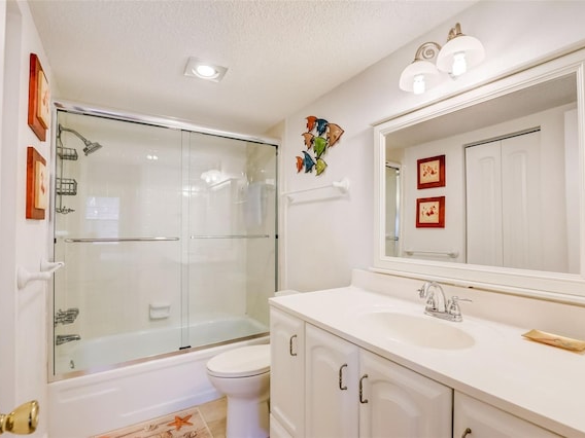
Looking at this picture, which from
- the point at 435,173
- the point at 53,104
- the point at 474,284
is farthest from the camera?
the point at 53,104

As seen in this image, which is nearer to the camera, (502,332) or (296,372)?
(502,332)

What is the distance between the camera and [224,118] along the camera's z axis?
8.88ft

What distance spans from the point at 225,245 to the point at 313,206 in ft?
3.73

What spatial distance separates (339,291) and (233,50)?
1.49 meters

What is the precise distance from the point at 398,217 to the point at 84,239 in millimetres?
2350

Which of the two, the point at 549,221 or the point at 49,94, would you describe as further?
the point at 49,94

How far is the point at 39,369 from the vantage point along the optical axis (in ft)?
5.22

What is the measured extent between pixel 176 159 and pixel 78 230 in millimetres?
964

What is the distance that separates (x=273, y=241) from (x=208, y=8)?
184 centimetres

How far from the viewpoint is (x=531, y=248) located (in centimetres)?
111

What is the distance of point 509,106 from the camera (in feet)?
3.84

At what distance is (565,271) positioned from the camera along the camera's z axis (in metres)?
1.01

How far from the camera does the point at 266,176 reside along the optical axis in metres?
2.84

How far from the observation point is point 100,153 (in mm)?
2481

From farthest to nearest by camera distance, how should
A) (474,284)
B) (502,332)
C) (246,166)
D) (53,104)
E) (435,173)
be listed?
(246,166)
(53,104)
(435,173)
(474,284)
(502,332)

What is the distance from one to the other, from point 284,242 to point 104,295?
5.20ft

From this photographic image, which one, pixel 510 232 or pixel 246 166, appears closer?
pixel 510 232

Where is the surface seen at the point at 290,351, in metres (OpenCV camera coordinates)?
(-0.01, 0.60, 1.35)

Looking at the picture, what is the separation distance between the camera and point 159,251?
272cm

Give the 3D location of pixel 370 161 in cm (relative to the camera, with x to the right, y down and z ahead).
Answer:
(47, -35, 179)

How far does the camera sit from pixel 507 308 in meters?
1.13

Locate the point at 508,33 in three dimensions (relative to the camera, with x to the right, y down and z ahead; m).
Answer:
(0.87, -0.74, 1.17)
